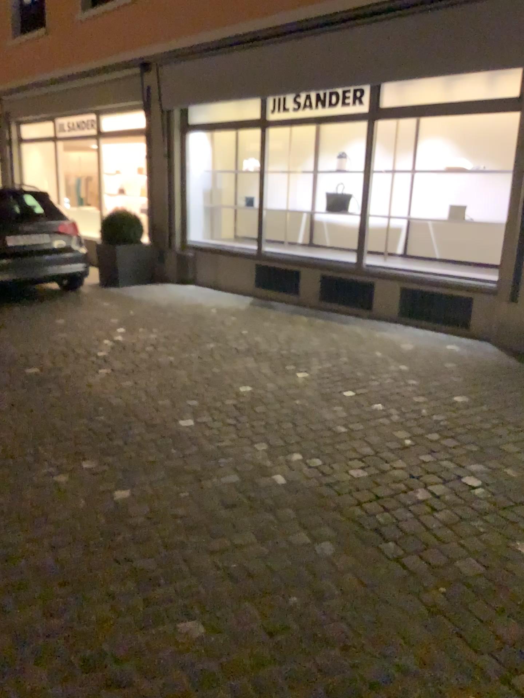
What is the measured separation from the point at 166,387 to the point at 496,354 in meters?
2.77

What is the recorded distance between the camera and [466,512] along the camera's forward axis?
2557 millimetres

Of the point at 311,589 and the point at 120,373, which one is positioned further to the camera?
the point at 120,373

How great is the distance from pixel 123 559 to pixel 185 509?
0.41 meters

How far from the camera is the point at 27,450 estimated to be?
3.19m

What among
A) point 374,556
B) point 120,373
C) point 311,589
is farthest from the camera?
point 120,373

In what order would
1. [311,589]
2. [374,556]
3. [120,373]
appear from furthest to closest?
[120,373] > [374,556] > [311,589]

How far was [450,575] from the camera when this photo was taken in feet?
7.07

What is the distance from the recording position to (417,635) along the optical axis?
186 cm

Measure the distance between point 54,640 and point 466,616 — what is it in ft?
4.38

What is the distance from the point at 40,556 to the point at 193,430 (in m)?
1.29

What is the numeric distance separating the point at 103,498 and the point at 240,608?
38.0 inches

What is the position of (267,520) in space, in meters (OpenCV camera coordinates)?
(0.03, 0.77, 2.51)

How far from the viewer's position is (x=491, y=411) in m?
3.69

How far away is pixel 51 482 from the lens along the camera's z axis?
2.83m

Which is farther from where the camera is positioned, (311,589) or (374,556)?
(374,556)

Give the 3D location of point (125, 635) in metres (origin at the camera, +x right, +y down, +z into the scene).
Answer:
(-0.43, 0.93, 1.85)

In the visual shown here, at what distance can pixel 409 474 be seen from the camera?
290 centimetres

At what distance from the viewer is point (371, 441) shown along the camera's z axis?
3.27 metres

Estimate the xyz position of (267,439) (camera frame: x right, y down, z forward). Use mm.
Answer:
(37, 554, 3318)

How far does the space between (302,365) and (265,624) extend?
278 centimetres

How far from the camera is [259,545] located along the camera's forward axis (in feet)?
7.64
